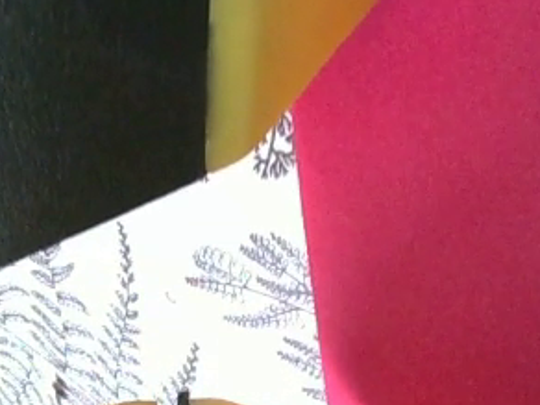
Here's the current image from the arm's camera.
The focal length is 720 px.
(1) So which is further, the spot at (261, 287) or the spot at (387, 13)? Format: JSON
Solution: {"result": "spot at (261, 287)"}
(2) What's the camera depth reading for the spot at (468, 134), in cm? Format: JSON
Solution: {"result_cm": 9.7}
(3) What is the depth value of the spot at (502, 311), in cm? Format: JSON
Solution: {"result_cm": 10.2}
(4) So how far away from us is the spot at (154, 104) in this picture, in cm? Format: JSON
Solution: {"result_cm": 6.7}
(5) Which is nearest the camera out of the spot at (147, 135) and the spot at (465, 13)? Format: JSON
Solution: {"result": "spot at (147, 135)"}
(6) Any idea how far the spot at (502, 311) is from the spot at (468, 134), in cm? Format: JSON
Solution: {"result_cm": 2.4}
